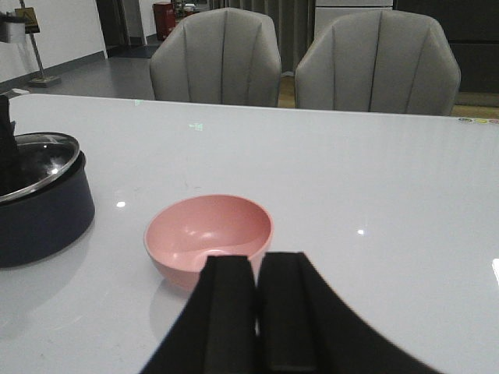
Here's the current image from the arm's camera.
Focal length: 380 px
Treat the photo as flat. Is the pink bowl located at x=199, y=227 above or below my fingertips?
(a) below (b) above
(b) above
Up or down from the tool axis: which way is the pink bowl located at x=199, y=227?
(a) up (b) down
(b) down
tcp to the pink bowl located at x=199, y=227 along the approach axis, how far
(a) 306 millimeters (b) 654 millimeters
(a) 306 millimeters
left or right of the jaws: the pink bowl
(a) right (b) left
(b) left
